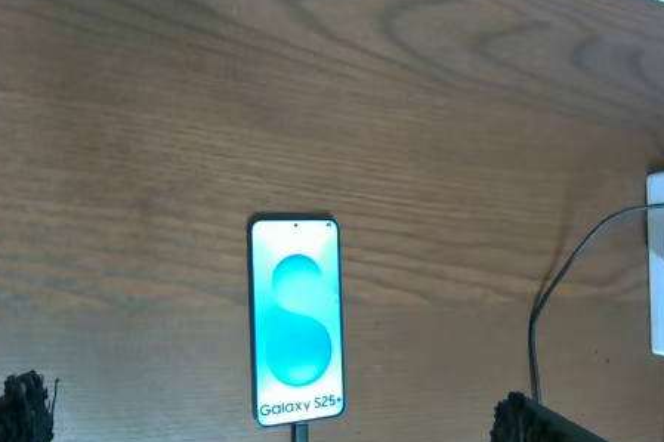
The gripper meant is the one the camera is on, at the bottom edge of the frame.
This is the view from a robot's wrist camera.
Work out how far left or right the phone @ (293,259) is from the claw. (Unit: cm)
right: 1.8
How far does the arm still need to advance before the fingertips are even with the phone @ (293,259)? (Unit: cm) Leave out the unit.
26.1
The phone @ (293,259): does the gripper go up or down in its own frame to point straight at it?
down
